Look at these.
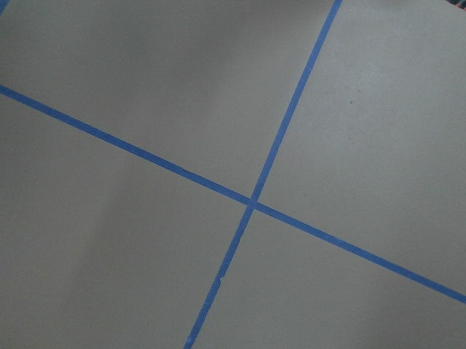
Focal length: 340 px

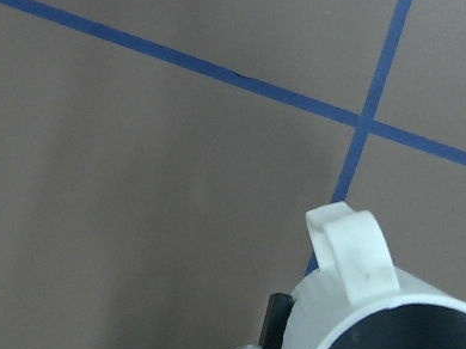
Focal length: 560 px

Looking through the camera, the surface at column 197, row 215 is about 0.403 m away.
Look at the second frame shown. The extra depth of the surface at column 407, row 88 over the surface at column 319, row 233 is 0.208 m.
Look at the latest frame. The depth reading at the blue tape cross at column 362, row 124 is 0.401 m.
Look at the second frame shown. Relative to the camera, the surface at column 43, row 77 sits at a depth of 0.400 m.
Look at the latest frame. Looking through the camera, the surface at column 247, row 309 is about 0.404 m away.
